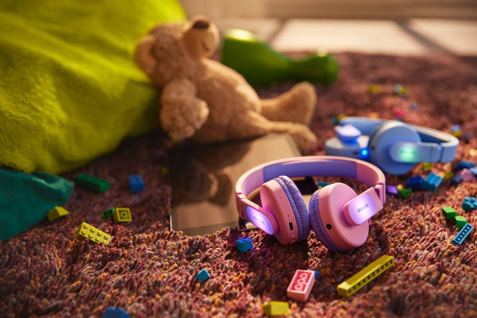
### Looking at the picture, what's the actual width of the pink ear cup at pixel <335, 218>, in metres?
0.067 m.

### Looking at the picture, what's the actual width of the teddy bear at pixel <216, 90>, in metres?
0.148 m.

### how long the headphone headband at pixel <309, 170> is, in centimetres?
16.6 cm.

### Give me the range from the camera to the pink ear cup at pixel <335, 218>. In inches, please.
26.3 in.

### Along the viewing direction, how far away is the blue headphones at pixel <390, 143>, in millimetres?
804 mm.

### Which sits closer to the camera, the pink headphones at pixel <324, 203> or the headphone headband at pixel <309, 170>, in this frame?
The pink headphones.

